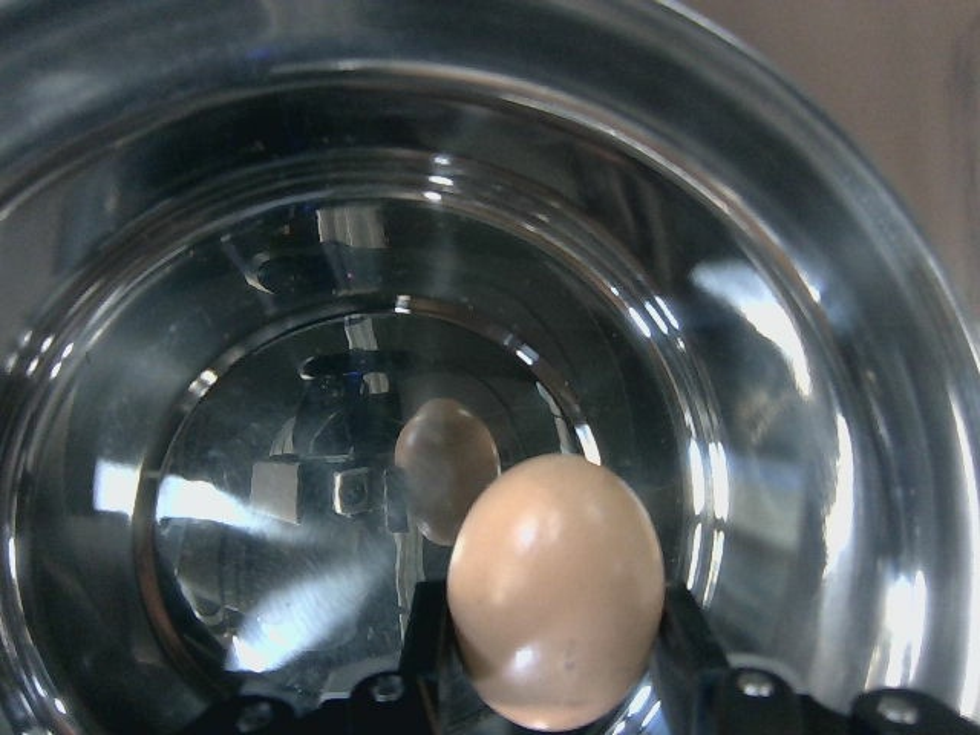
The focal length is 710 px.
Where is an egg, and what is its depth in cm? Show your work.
Position in the image: (556, 565)
Endpoints: (447, 592), (663, 592)
Size in the image = 663 - 447 = 216 px
Real size ≈ 4.1 cm
Distance = focal length * real size / size in the image = 710 * 4.1 / 216 = 13.5 cm
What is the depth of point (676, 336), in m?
0.187
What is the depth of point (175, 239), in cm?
16.8
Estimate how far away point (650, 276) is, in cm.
18.0
